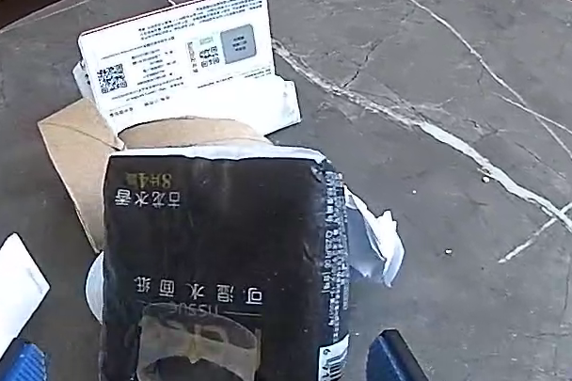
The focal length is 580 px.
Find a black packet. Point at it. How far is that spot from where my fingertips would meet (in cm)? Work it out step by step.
Where the fingertips would meet: pixel (208, 347), depth ≈ 12.9 cm
Black packet: pixel (223, 345), depth ≈ 12.1 cm
Ahead = object depth - fingertip depth = 12.1 - 12.9 = -0.8 cm
Right of the fingertips ≈ 0.3 cm
Down from the fingertips ≈ -0.3 cm
Straight-line distance = sqrt(ahead^2 + right^2 + down^2) = sqrt((-0.8)^2 + 0.3^2 + (-0.3)^2) = 0.9 cm
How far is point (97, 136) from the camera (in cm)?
17.9
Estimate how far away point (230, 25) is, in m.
0.220
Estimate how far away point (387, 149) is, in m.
0.212
